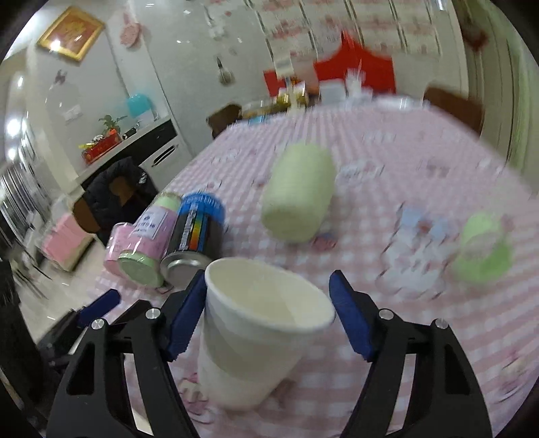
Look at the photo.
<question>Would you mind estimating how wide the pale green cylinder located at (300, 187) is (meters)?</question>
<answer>0.07</answer>
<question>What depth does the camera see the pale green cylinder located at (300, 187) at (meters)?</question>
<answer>0.20</answer>
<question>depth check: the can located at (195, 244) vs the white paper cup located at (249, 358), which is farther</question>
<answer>can</answer>
